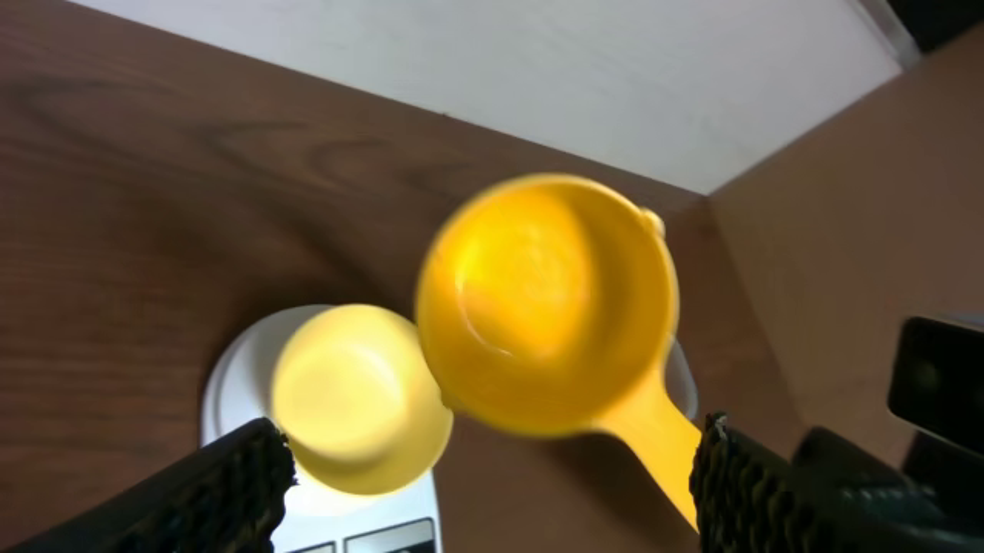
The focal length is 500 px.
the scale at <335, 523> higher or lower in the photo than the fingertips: lower
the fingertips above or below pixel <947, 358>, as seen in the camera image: below
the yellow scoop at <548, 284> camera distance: 5.7 inches
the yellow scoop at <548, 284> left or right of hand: right
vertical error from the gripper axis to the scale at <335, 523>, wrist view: 8.3 inches down
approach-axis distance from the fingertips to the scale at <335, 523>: 5.8 inches
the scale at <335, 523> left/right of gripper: left
